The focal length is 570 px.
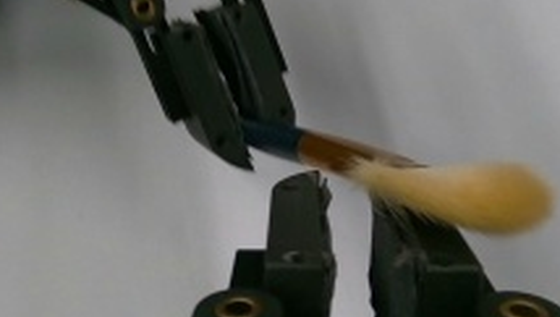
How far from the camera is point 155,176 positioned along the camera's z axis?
0.248m

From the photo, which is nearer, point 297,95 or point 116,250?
point 116,250

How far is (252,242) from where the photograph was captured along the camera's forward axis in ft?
0.748

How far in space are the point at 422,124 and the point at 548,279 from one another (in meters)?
0.079

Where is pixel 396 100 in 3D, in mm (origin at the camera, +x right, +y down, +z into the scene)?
(51, -25, 250)

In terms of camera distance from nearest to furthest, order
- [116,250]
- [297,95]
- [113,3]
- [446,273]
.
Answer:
[446,273] → [113,3] → [116,250] → [297,95]

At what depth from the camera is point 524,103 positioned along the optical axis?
24.2cm

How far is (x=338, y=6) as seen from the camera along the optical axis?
27.9 cm

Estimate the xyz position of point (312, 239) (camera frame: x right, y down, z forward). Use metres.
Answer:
(0.005, 0.012, 0.081)

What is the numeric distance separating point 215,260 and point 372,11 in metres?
0.140

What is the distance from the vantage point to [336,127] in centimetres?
24.8

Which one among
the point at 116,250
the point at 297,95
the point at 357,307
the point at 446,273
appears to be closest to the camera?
the point at 446,273

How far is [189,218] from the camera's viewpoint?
0.775ft

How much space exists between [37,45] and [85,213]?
102mm

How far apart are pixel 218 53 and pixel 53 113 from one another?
0.153 meters

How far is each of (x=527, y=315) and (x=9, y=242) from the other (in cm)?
22.9

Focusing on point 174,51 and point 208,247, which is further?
point 208,247

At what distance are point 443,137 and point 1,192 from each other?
0.195m

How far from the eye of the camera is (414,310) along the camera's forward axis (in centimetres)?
7.0

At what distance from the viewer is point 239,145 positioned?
0.142m

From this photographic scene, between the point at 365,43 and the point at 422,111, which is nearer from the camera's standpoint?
the point at 422,111

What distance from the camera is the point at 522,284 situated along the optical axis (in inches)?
8.13

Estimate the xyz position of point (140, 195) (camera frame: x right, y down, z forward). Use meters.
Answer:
(-0.060, 0.016, 0.245)
